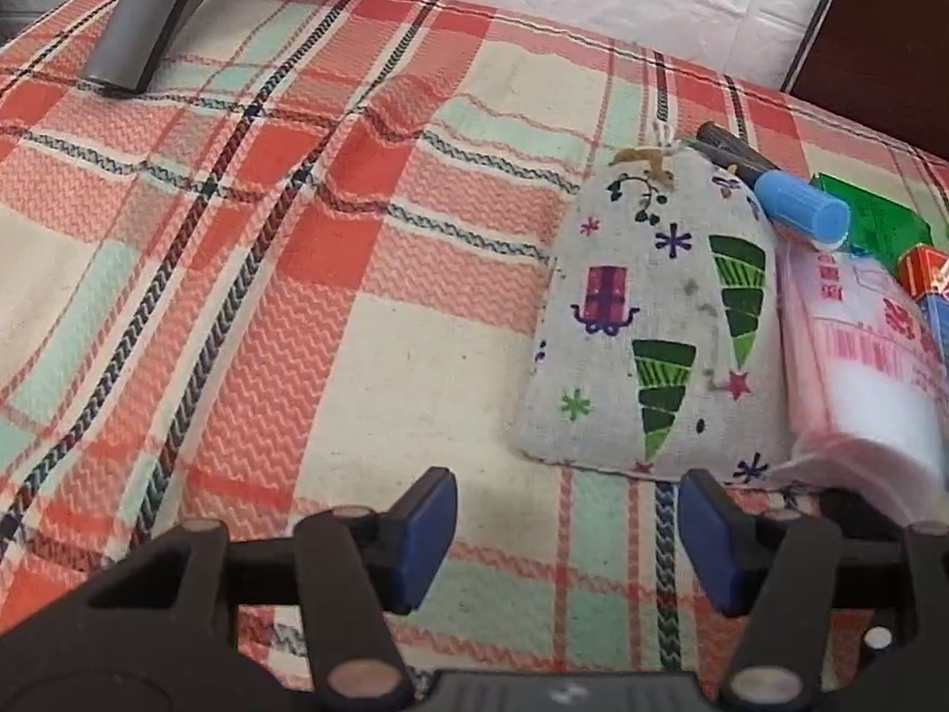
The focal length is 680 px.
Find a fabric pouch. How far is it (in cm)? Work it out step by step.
Location: (655, 351)
Edges: (547, 293), (779, 329)
Span in pixels = √((779 - 547)² + (329 - 293)²) = 235 px
Actual span ≈ 7.5 cm
Distance = focal length · actual span / span in pixels = 680 · 7.5 / 235 = 21.7 cm
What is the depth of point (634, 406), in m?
0.195
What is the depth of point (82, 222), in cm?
21.5
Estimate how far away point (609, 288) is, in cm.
21.0
